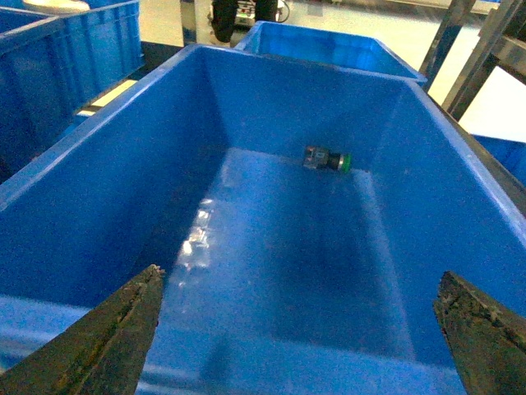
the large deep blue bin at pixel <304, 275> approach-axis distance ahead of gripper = 226 millimetres
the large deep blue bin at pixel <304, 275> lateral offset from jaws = Right: 30 millimetres
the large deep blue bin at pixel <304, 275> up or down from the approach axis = Down
